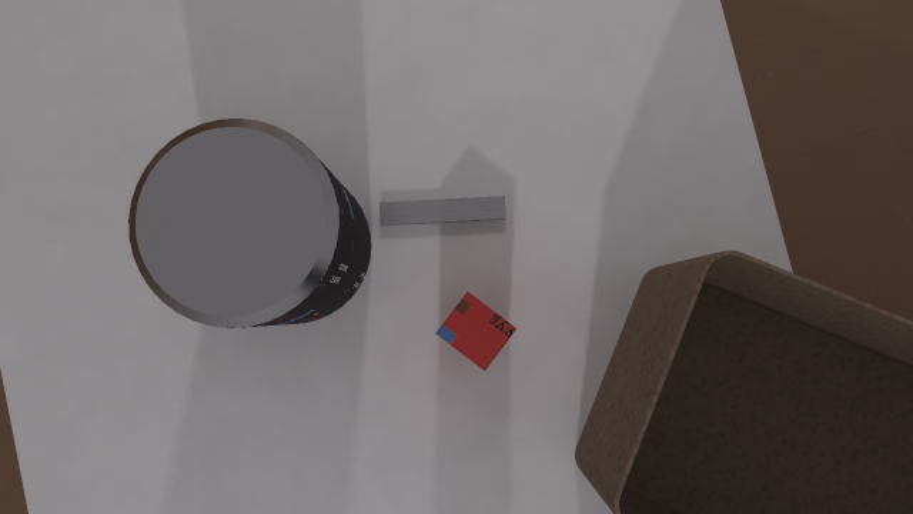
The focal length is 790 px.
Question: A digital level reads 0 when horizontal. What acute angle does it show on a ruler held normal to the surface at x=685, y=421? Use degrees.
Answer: 90

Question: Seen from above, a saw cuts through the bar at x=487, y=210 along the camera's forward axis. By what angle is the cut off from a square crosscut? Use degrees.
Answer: 3

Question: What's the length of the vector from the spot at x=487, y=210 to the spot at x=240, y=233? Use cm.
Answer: 13.9

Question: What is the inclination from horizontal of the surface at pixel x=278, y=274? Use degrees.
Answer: 0

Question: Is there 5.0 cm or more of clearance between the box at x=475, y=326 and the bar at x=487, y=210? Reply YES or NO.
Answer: NO

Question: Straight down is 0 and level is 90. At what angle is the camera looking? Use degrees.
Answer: 4

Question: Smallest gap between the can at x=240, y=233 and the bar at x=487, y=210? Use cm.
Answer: 0.5

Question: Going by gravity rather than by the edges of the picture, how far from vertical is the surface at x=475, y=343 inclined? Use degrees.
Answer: 90

